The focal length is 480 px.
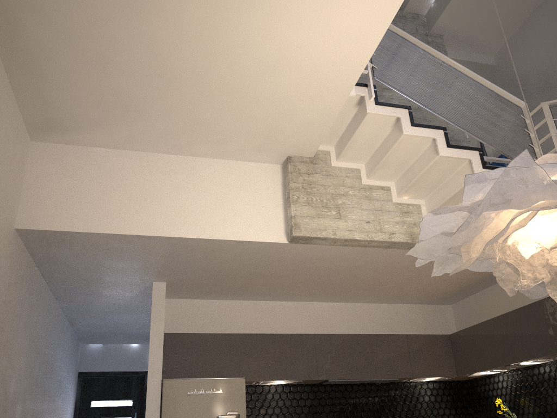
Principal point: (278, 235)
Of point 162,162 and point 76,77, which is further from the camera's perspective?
point 162,162

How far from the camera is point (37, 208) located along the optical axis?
3912 millimetres

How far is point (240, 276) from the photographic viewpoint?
5.16 m

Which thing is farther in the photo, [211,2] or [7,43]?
[7,43]

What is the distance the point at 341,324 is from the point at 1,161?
428 cm

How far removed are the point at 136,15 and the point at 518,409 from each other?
5428 millimetres

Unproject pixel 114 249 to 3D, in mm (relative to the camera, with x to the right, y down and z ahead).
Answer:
(-1464, 125, 4299)

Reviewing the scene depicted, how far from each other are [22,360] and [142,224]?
1650mm

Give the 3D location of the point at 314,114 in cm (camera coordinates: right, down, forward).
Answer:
(30, -100, 398)

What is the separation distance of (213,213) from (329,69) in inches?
62.6

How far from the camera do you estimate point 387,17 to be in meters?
3.10

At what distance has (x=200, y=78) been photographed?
3.53 m

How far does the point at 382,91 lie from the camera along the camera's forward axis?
17.0 feet

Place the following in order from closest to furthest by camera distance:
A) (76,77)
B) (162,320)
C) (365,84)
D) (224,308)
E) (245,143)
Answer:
1. (76,77)
2. (365,84)
3. (245,143)
4. (162,320)
5. (224,308)

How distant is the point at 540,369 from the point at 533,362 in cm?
22

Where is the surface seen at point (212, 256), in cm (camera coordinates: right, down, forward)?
(-63, 20, 457)

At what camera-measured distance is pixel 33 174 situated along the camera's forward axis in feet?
13.2

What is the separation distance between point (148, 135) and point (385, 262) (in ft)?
8.60

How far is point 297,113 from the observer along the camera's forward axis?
396 cm

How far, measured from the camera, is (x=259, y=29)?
124 inches

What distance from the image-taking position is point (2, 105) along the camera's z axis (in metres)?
3.35

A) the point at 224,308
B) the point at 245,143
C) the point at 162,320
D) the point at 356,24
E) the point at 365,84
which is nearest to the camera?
the point at 356,24

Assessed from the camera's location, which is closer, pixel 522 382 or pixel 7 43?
pixel 7 43
